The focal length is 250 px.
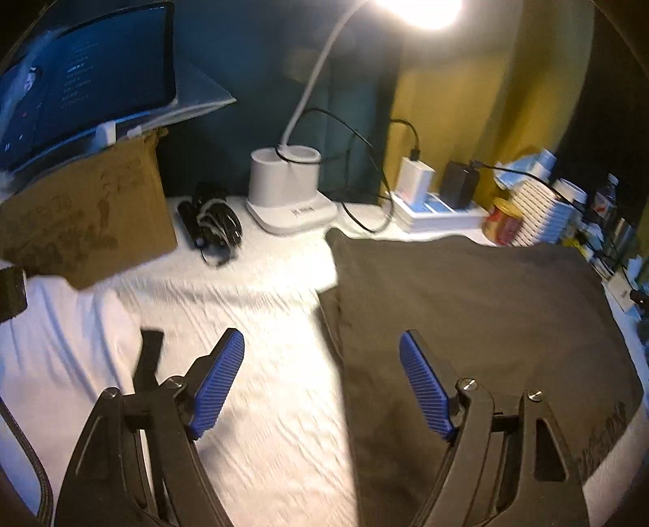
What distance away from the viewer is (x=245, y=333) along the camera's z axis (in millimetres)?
178

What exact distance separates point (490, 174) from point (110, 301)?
508 mm

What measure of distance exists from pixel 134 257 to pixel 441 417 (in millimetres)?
268

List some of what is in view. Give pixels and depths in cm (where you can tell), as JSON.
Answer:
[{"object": "white cloth-covered table", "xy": [252, 324], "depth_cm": 18.4}, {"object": "brown garment", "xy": [467, 324], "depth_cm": 19.9}, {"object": "cardboard box", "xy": [85, 219]}]

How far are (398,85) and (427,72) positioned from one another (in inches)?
1.74

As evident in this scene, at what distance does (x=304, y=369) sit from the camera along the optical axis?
0.16 meters

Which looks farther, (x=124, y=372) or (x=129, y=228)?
(x=129, y=228)

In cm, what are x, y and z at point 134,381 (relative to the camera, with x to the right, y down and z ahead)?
(-12.2, 7.3, 11.4)

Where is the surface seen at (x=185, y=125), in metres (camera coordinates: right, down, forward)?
(-0.162, -0.169, 0.229)

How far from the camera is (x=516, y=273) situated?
0.26 meters

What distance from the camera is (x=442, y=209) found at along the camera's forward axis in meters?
0.33

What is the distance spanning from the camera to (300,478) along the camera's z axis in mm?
108

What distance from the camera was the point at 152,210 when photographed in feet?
0.60

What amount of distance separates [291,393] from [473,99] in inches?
15.56

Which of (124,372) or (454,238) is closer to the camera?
(124,372)

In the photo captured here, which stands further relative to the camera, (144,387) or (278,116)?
(278,116)

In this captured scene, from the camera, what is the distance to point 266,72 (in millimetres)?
206

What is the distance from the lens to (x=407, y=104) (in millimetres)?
257
